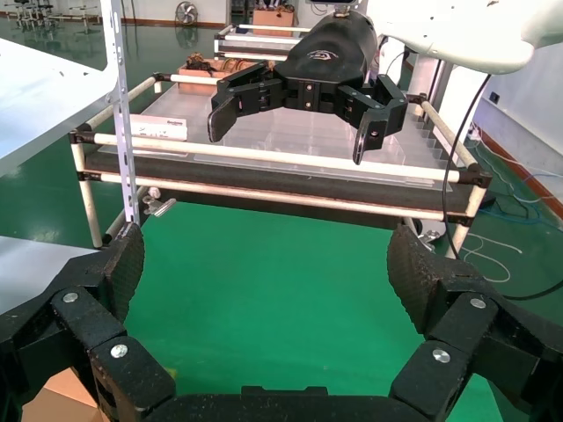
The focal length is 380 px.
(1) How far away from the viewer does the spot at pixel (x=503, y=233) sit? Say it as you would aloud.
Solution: eighty-six inches
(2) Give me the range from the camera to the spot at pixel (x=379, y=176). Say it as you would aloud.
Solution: forty-one inches
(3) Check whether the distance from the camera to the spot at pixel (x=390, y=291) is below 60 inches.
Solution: yes
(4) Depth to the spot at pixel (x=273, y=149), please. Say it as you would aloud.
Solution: forty-three inches
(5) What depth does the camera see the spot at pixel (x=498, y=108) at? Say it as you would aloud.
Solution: one hundred twenty inches
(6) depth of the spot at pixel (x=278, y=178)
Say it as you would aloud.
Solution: forty inches
